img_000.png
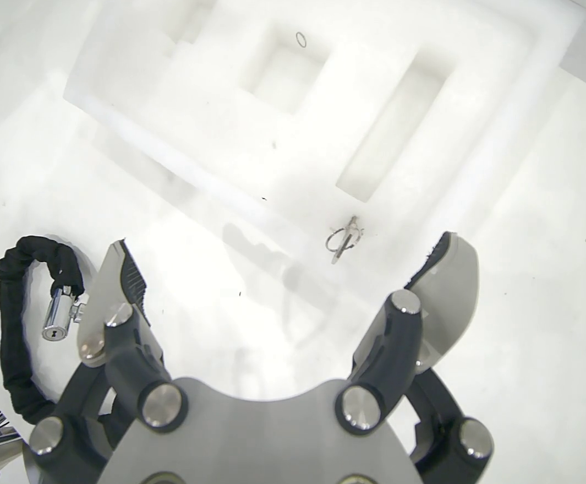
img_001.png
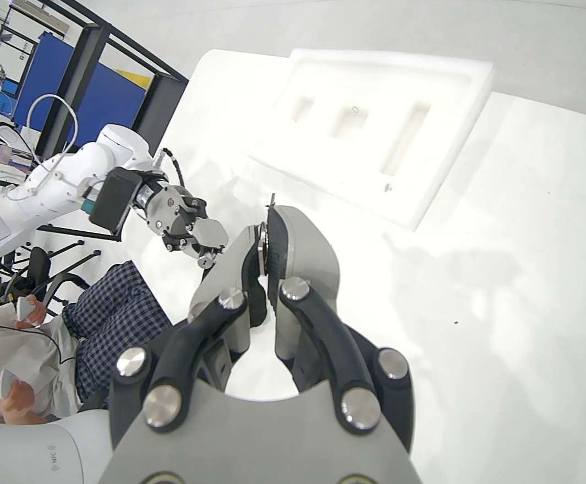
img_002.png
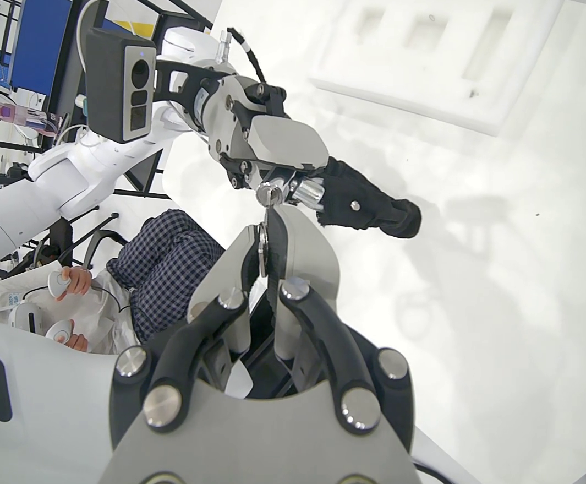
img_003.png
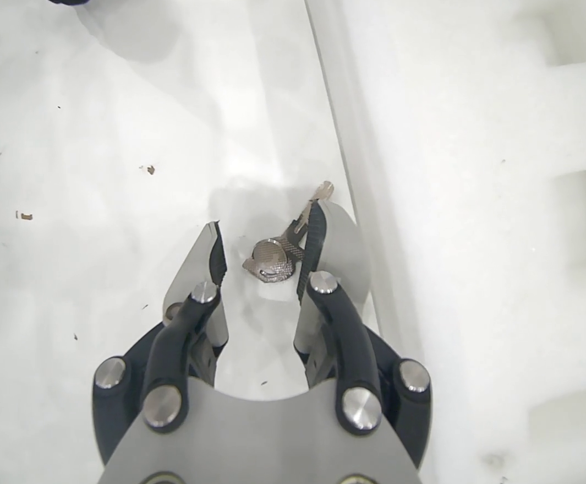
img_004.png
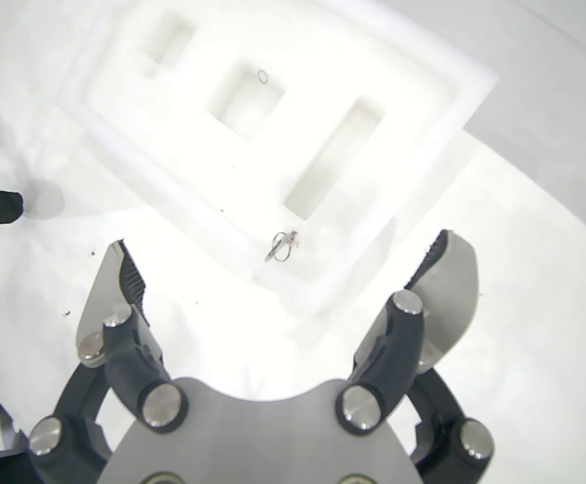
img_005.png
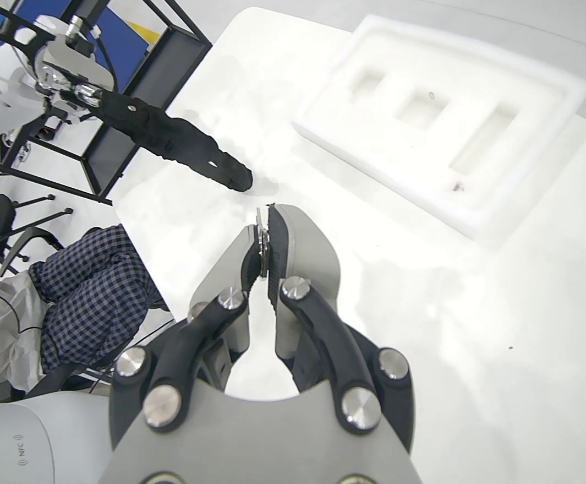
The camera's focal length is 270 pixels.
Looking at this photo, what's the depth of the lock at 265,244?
4.5in.
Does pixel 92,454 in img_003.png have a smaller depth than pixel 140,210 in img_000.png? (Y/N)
Y.
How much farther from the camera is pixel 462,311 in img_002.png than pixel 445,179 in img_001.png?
2.1in.
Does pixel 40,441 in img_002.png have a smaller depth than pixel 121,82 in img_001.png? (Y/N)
Y.
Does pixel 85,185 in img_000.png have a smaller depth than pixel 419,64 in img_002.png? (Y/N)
Y.
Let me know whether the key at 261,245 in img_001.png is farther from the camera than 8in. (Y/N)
N.
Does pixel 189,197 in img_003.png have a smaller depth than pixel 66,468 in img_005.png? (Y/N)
Y.
